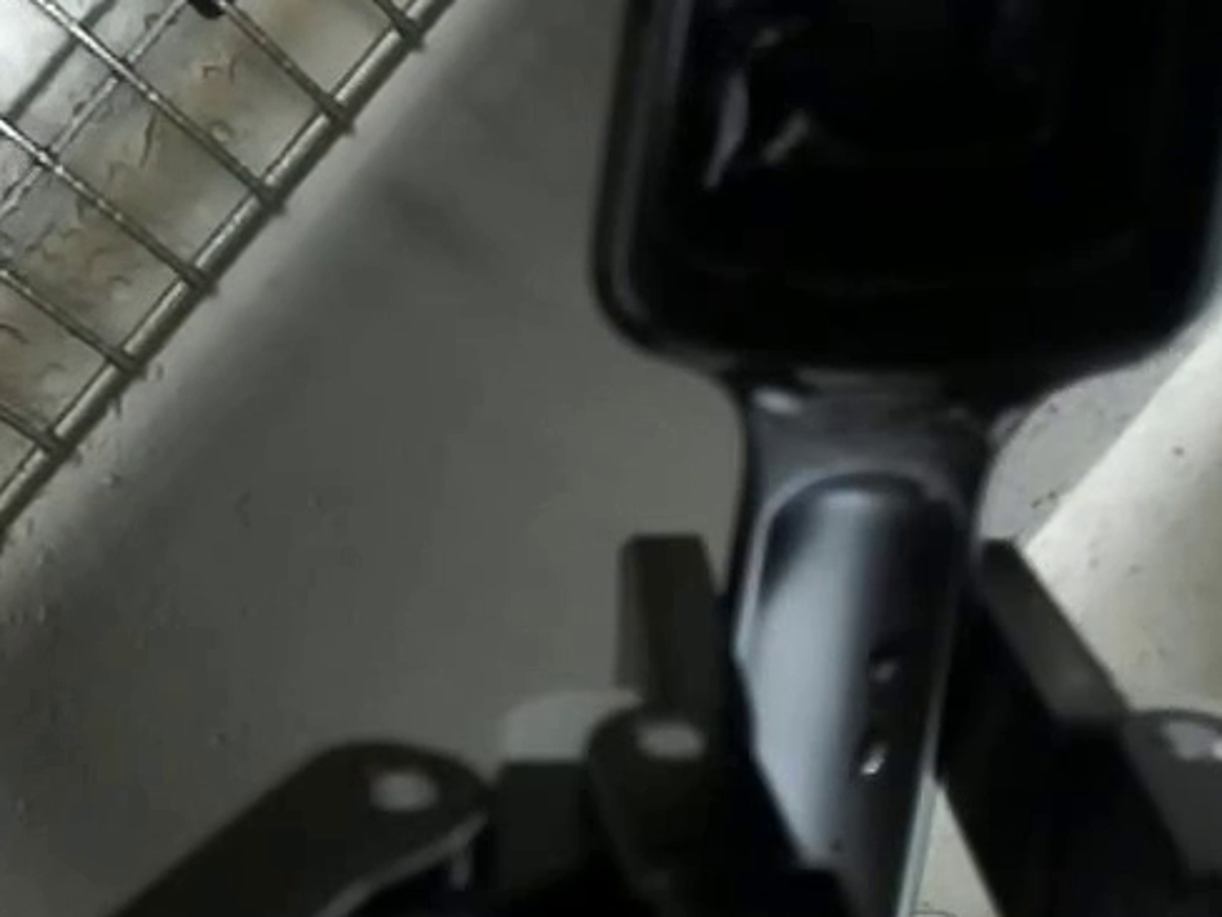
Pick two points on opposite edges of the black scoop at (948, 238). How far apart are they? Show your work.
Physical span ≈ 4.6 cm
Endpoints: (608, 174), (1205, 287)
Span in pixels = √((1205 − 608)² + (287 − 174)²) = 608 px
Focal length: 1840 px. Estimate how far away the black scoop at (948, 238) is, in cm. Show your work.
Depth = focal length × physical span / span in pixels = 1840 × 4.6 / 608 = 13.9 cm
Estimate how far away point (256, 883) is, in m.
0.11
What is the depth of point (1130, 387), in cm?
30.3
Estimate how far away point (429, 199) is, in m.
0.47
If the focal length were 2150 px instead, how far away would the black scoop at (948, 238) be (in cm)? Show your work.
Depth = focal length × physical span / span in pixels = 2150 × 4.6 / 608 = 16.3 cm
